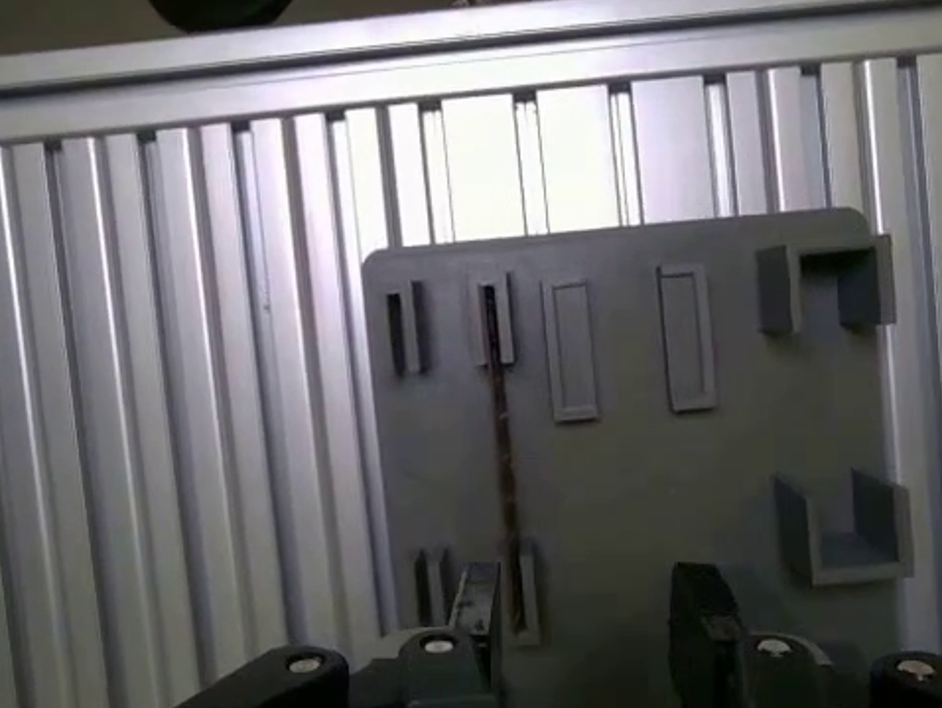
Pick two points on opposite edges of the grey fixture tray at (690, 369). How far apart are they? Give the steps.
Real size ~ 20.5 cm
Opposite edges: (387, 509), (883, 462)
Apparent size = sqrt((883 - 387)**2 + (509 - 462)**2) = 498 px
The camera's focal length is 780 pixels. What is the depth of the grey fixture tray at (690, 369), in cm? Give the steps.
Depth = focal length * real size / apparent size = 780 * 20.5 / 498 = 32.1 cm
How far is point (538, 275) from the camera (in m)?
0.314
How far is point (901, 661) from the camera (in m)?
0.110
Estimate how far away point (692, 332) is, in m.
0.311
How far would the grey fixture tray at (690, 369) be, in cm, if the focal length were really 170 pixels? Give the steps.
Depth = focal length * real size / apparent size = 170 * 20.5 / 498 = 7.0 cm
